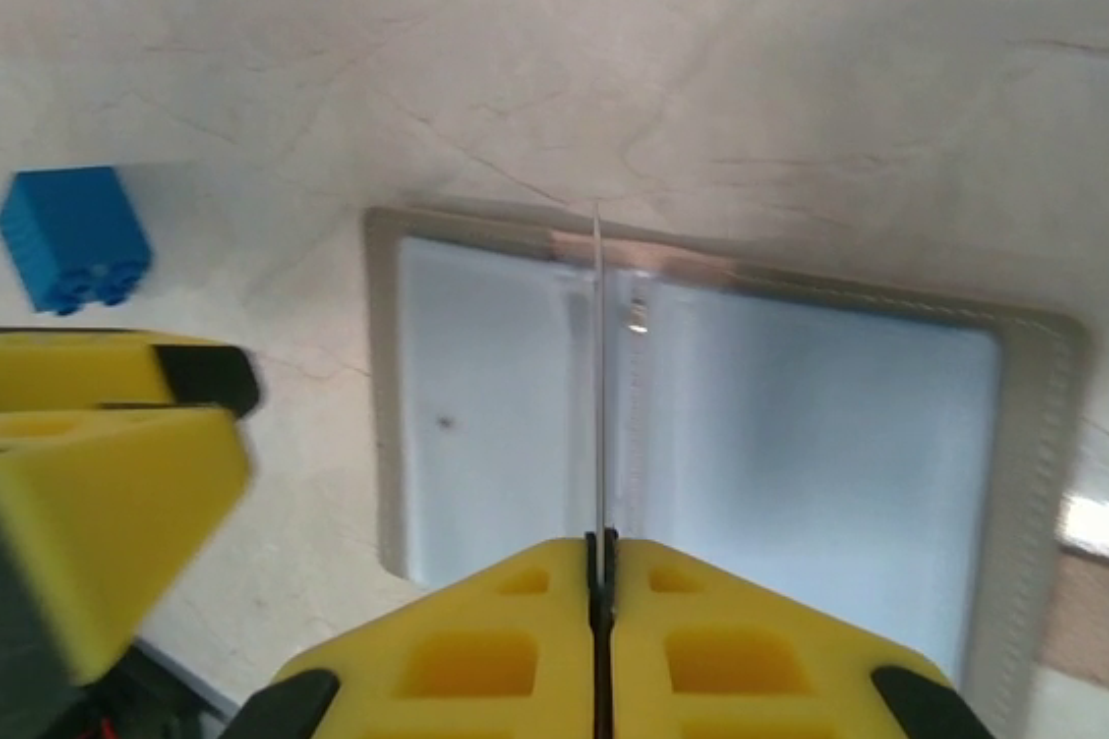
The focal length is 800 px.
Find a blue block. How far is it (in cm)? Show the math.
Position in the image: (66, 222)
Edge pixels: (44, 172), (103, 302)
Size in pixels = sqrt((103 - 44)^2 + (302 - 172)^2) = 143 px
True size ≈ 4.8 cm
Depth = focal length * true size / size in pixels = 800 * 4.8 / 143 = 26.9 cm
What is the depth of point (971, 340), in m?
0.13
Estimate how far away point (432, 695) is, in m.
0.07
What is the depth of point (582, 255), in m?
0.17
